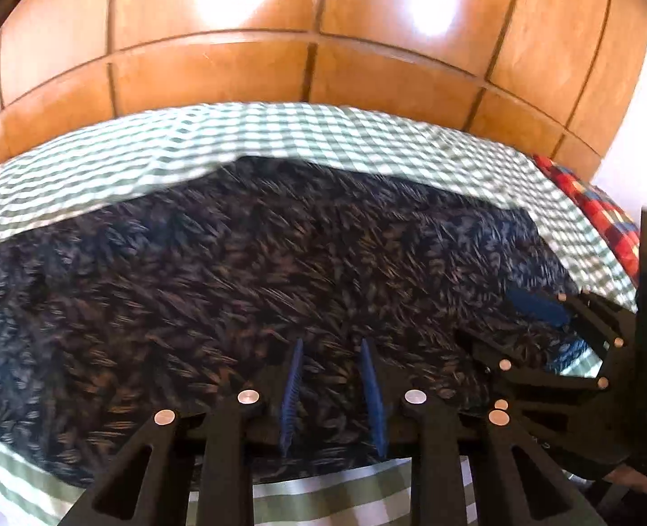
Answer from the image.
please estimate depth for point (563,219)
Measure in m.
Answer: 0.324 meters
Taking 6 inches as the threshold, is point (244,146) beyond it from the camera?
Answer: Yep
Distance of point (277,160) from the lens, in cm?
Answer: 21.9 centimeters
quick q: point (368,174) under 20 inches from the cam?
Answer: Yep
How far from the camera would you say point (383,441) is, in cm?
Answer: 6.2 centimeters
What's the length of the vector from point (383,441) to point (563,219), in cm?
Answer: 47.5 centimeters
